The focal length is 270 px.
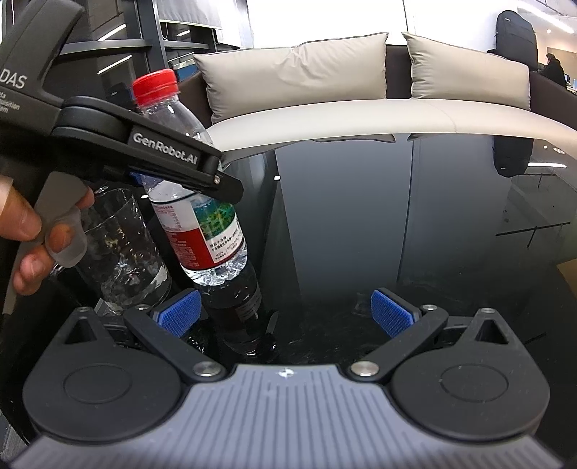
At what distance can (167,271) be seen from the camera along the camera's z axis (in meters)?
0.239

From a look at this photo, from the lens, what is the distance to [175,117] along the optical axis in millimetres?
160

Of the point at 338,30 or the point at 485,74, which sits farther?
the point at 338,30

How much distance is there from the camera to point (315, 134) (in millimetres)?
762

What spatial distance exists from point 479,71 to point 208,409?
1428 mm

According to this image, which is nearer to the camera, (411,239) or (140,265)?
(140,265)

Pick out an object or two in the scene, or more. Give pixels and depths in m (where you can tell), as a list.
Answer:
- bottle [206,234]: 0.191 m
- empty glass mug [119,252]

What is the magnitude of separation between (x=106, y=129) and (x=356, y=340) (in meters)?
0.200

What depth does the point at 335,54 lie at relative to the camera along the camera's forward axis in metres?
1.007

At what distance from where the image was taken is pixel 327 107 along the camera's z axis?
1.013 m

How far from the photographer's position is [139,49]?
140.5 centimetres

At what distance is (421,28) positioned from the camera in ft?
3.136

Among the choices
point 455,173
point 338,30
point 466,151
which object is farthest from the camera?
point 338,30

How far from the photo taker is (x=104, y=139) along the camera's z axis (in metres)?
0.102

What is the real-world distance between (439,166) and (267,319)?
0.347 m

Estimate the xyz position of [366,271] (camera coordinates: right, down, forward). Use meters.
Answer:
(0.068, 0.035, 0.229)

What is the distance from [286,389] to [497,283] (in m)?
0.224

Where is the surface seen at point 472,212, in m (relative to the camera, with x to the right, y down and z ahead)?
(0.217, -0.023, 0.267)
